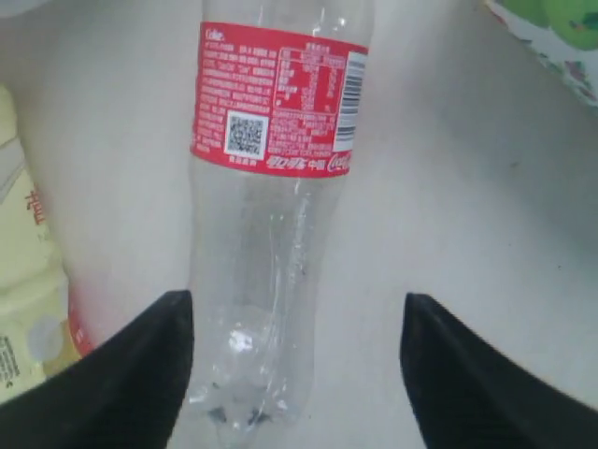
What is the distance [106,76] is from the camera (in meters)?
0.22

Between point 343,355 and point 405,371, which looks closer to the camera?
point 405,371

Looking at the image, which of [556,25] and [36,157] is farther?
[36,157]

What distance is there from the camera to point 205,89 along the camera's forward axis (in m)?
0.15

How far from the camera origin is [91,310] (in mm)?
249

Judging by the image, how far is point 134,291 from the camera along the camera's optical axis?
24.2cm

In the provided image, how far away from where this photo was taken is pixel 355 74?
0.517 feet

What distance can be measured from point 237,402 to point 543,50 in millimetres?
215

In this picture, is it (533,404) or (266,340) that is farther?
(266,340)

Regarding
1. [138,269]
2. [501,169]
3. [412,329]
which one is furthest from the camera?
[138,269]

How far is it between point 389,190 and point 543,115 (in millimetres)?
68

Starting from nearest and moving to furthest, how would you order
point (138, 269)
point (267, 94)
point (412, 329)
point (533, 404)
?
point (533, 404) → point (412, 329) → point (267, 94) → point (138, 269)

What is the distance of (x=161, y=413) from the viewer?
3.79 inches

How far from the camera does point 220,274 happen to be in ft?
0.76

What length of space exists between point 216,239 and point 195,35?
9.5cm

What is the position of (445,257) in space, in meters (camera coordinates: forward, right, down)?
(0.210, 0.067, 0.025)

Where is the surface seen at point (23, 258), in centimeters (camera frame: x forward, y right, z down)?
(19.9, -11.7, 2.4)

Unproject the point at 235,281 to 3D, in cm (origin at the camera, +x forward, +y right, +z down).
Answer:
(23.0, -3.1, 3.9)

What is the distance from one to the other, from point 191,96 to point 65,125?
6.6 centimetres

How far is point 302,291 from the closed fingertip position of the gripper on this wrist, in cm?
10.6

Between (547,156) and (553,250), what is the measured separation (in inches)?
1.61

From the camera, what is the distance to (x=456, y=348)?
89mm

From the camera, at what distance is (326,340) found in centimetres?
22.9

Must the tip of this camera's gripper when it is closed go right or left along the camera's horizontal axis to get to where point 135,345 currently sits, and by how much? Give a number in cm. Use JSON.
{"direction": "left", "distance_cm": 3.2}

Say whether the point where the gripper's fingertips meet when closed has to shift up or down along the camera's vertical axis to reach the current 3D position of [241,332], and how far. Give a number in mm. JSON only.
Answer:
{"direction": "down", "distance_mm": 33}

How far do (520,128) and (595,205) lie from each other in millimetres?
45

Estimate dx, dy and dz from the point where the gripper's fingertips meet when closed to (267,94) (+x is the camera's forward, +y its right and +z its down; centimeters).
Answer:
(2.6, -1.1, -6.6)
